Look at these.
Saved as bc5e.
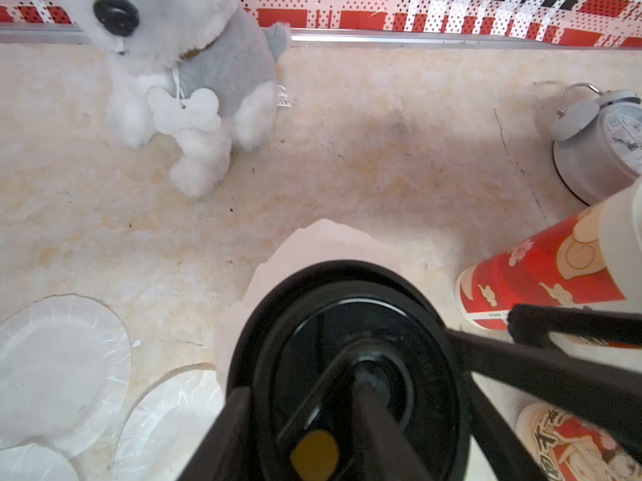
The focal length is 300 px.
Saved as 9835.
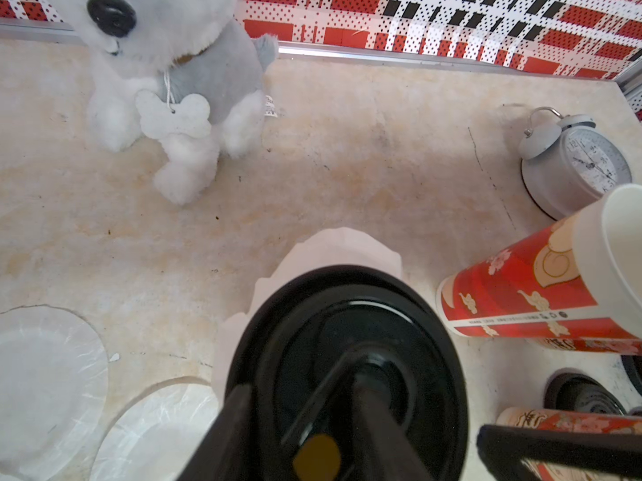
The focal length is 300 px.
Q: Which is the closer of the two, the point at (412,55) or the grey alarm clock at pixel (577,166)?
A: grey alarm clock at pixel (577,166)
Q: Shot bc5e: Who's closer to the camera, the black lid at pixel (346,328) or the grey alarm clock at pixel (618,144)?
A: black lid
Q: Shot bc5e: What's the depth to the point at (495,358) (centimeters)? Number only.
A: 9.9
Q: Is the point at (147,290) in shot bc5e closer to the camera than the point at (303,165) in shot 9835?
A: yes
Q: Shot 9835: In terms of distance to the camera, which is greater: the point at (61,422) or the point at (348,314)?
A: point at (61,422)
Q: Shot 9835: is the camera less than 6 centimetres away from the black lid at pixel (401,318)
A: no
